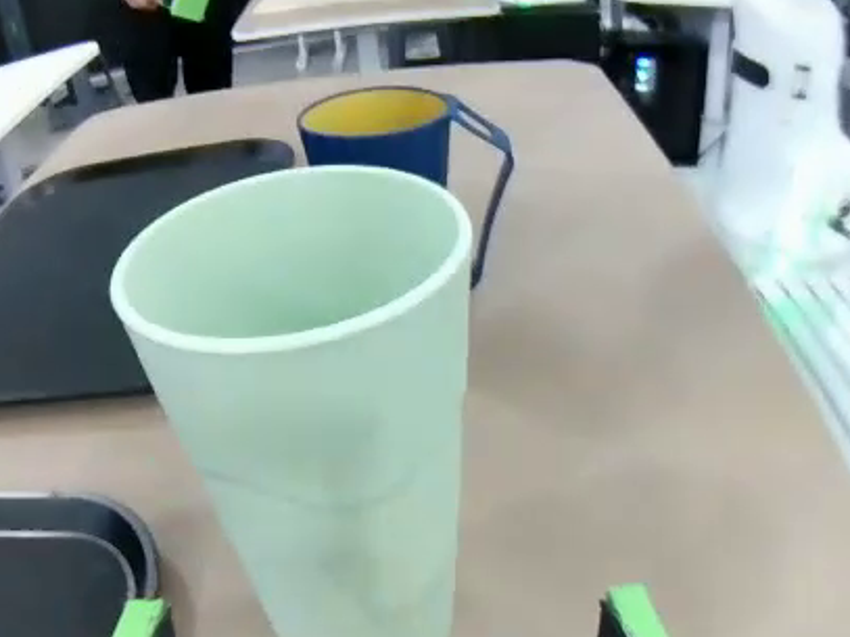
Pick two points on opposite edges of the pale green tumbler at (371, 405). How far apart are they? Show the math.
Physical span ~ 7.3 cm
Endpoints: (206, 485), (467, 359)
Span in the image = sqrt((467 - 206)**2 + (485 - 359)**2) = 290 px
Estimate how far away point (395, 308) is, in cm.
15.1
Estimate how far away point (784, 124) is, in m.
0.621
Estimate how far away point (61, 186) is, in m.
0.649
